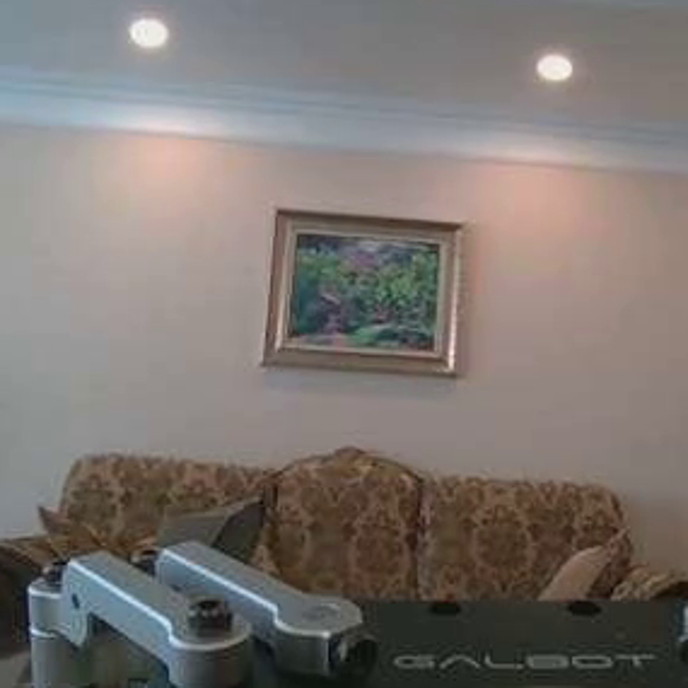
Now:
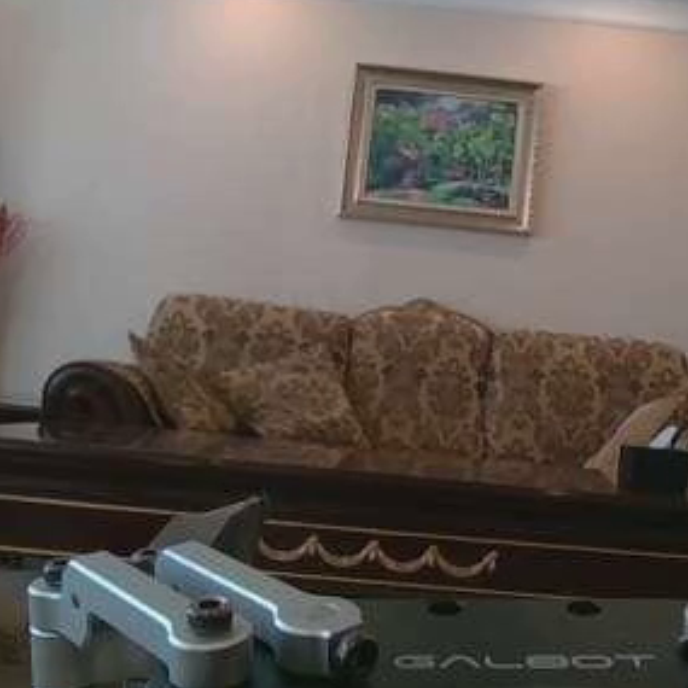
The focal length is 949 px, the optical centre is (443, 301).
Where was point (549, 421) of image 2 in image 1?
[482, 573]
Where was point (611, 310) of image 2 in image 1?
[541, 449]
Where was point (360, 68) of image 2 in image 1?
[280, 213]
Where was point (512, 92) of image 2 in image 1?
[434, 233]
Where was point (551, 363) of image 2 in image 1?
[482, 511]
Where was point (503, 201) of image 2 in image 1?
[428, 343]
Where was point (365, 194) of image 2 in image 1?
[288, 340]
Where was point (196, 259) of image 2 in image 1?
[114, 414]
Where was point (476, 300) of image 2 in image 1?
[404, 445]
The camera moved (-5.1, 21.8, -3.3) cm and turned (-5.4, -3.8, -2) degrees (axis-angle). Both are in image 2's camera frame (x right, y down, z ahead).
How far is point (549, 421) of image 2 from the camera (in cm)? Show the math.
Same point in image 1: (482, 573)
Lens distortion: small
Without the rotation = (482, 573) rotated by (5.4, 3.8, 2) degrees = (536, 482)
Disparity in y = 482 - 421 = 61 px
Pixels from centre = 482 - 301 = 181 px
Depth = (focal length · move down - pixels from centre · move ahead) / disparity = (949 · 21.8 - 181 · (-3.3)) / 61 = (20688.2 - (-597.3)) / 61 = 21285.5 / 61 = 348.9 cm
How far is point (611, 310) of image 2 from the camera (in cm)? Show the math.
Same point in image 1: (541, 449)
Lens distortion: small
Without the rotation = (541, 449) rotated by (5.4, 3.8, 2) degrees = (600, 364)
Disparity in y = 364 - 310 = 54 px
Pixels from centre = 364 - 301 = 63 px
Depth = (focal length · move down - pixels from centre · move ahead) / disparity = (949 · 21.8 - 63 · (-3.3)) / 54 = (20688.2 - (-207.9)) / 54 = 20896.1 / 54 = 387.0 cm
